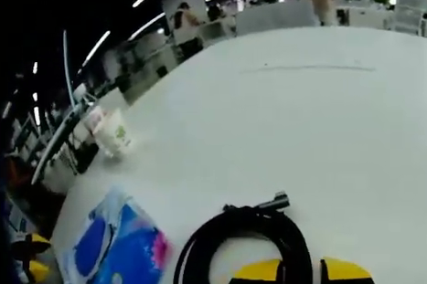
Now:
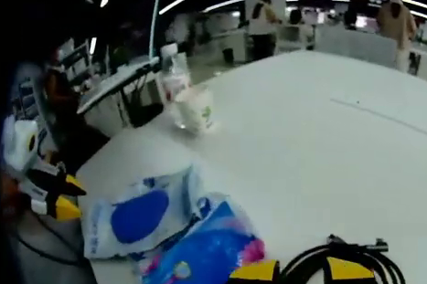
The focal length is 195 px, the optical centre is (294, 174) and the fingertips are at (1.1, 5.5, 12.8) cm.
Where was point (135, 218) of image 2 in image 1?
[87, 250]
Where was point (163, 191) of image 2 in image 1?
[100, 217]
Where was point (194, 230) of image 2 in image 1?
[114, 240]
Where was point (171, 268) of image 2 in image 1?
[109, 282]
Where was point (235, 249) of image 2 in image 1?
[148, 247]
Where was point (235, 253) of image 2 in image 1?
[148, 251]
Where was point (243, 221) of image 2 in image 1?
[146, 218]
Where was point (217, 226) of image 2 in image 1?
[129, 230]
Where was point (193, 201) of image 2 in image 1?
[115, 215]
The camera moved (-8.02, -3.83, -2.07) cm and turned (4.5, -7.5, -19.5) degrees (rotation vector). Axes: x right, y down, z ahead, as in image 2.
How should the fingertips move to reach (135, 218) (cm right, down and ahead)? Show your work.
Same point in image 1: (87, 250)
Lens distortion: too large to triangulate
Depth by eye ~ 18.2 cm
Right of the camera ~ -20.3 cm
Down from the camera ~ 5.7 cm
Offset = (right, down, depth) - fingertips = (-20.3, 5.7, 18.2) - (1.1, 5.5, 12.8) = (-21.4, 0.2, 5.4) cm
Would closing now pinch that exact spot? no
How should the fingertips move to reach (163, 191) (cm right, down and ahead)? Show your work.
Same point in image 1: (100, 217)
Lens distortion: too large to triangulate
Depth by eye ~ 21.8 cm
Right of the camera ~ -17.7 cm
Down from the camera ~ 2.3 cm
Offset = (right, down, depth) - fingertips = (-17.7, 2.3, 21.8) - (1.1, 5.5, 12.8) = (-18.8, -3.2, 9.0) cm
Would closing now pinch that exact spot? no
